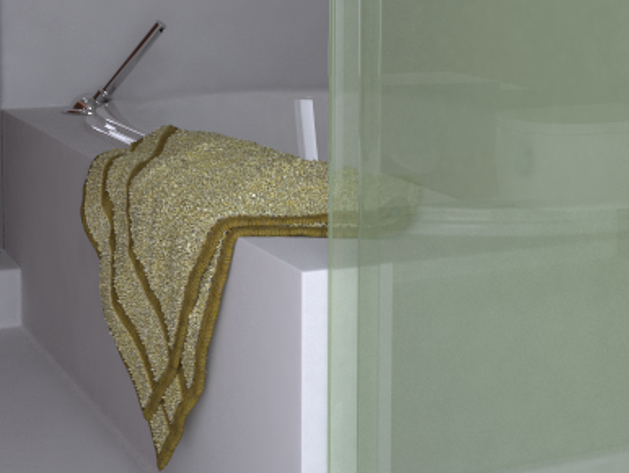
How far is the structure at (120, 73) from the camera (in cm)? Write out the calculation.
Endpoints: (71, 113), (164, 23)
Real span ≈ 28.6 cm
Span in pixels = √((164 - 71)² + (113 - 23)²) = 129 px
Focal length ≈ 1450 px
Distance from the camera = focal length · real span / span in pixels = 1450 · 28.6 / 129 = 321.5 cm
